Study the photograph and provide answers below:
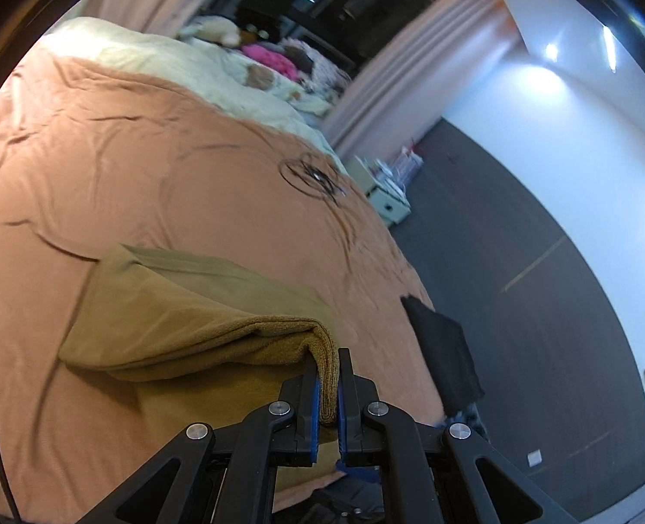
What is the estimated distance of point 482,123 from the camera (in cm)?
148.5

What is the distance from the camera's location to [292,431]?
66 millimetres

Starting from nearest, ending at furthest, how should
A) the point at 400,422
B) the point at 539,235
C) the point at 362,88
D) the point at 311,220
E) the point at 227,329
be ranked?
the point at 400,422 < the point at 227,329 < the point at 311,220 < the point at 539,235 < the point at 362,88

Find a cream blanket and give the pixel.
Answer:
[172, 56]

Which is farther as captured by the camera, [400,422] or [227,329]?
[227,329]

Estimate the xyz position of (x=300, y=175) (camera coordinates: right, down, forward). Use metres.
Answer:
(-0.072, -0.290, 0.857)

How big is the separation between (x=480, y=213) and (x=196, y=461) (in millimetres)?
1764

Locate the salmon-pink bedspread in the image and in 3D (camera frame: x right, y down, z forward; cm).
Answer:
[193,159], at (-31.4, -25.9, 56.7)

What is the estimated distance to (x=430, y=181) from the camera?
5.715ft

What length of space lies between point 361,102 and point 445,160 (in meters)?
0.718

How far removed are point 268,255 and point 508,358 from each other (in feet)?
4.624

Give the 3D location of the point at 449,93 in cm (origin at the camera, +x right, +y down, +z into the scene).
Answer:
(92.1, -126.6, 151.4)

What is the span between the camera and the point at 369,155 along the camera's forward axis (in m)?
1.807

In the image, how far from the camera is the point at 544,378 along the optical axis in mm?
962

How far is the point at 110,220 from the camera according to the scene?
0.317m

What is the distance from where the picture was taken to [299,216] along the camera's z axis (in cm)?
68.1

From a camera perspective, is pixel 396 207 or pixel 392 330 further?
pixel 396 207

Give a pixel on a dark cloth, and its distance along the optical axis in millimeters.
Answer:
[445,354], 636 millimeters

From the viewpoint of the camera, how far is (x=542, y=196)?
45.47 inches

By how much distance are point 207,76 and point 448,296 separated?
5.630 ft
